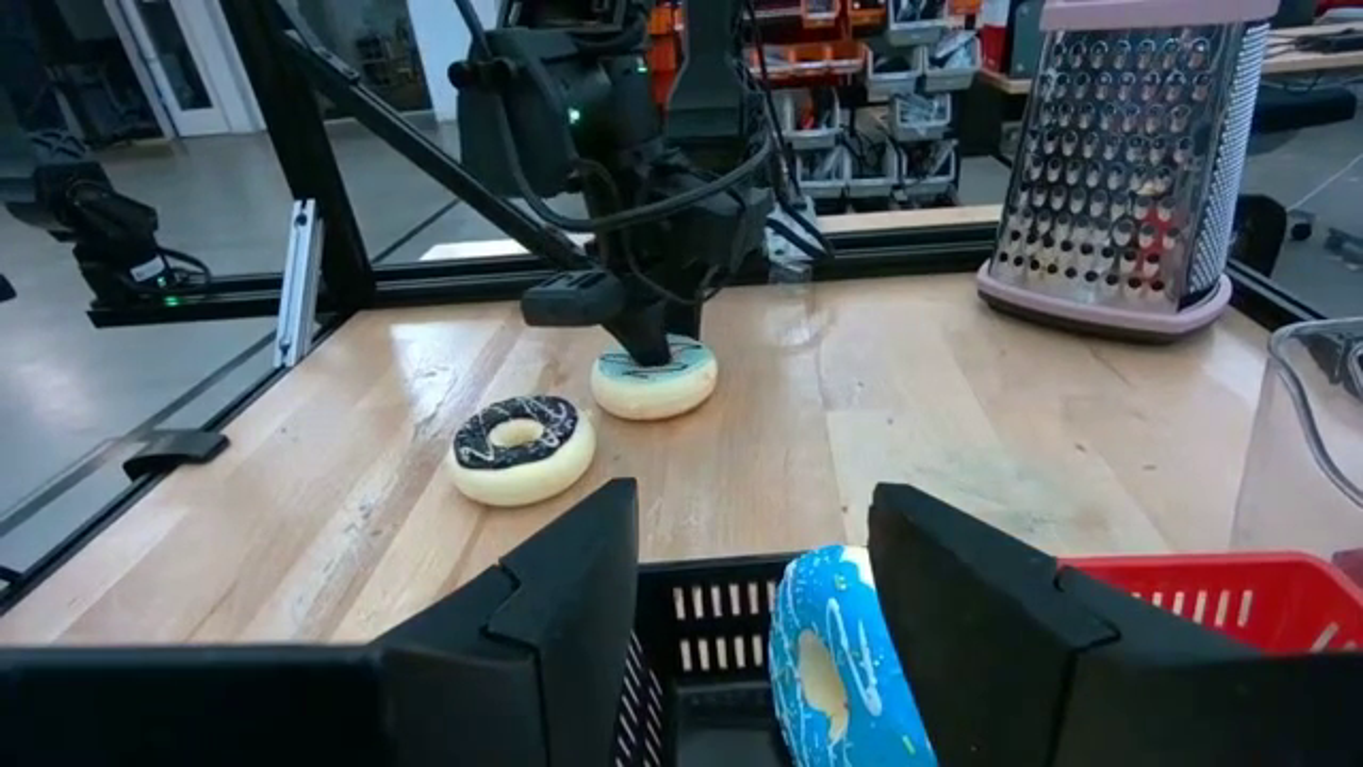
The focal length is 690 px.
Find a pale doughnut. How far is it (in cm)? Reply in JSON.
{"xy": [642, 393], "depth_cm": 43.0}
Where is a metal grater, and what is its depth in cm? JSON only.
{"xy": [1104, 265], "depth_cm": 45.0}
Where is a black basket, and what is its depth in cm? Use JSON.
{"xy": [697, 714], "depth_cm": 25.6}
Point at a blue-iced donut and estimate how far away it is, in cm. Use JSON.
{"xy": [848, 716], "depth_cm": 19.5}
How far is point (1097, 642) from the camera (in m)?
0.058
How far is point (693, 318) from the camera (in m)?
0.459
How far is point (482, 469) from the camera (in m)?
0.367
